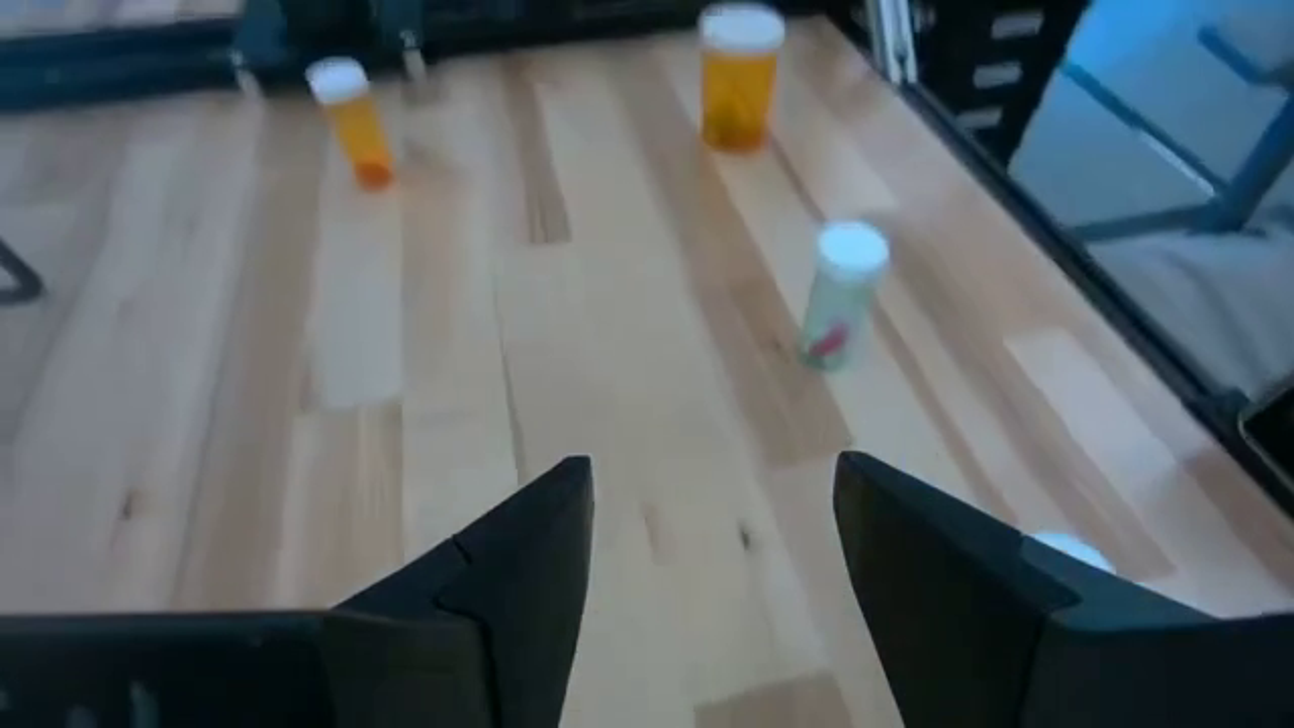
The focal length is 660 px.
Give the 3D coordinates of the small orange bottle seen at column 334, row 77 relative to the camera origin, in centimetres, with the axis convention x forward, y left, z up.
(32.6, 16.0, 14.7)
